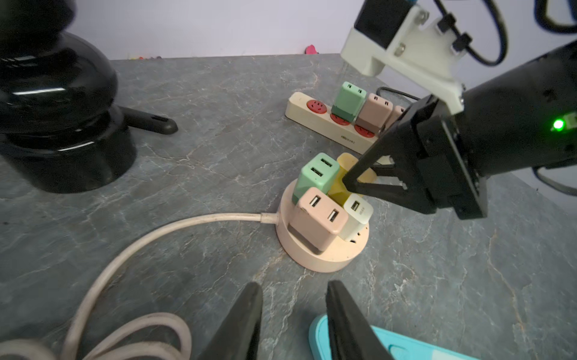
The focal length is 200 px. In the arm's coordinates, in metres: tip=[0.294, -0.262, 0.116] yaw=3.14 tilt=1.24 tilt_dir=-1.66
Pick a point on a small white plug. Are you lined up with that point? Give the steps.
Small white plug: pixel (355, 214)
Spot straight below the gripper: (262, 331)
Error right in the image ~ 0.066 m
Error up in the image ~ 0.071 m
Image right, in the arm's axes = (cos(yaw), sin(yaw)) = (cos(3.14), sin(3.14)) = (-1.000, 0.002)
Image up, in the arm's axes = (-sin(yaw), cos(yaw)) = (-0.002, -1.000)
Move = error right * image right + error up * image up = 0.066 * (-1.000, 0.002) + 0.071 * (-0.002, -1.000) = (-0.066, -0.071) m
Goal = tip + move = (0.294, -0.262) + (-0.066, -0.071) = (0.228, -0.333) m
Length of the move = sqrt((-0.066)**2 + (-0.071)**2) = 0.097 m
Lined up (within 0.02 m)? 0.097 >= 0.02, so no
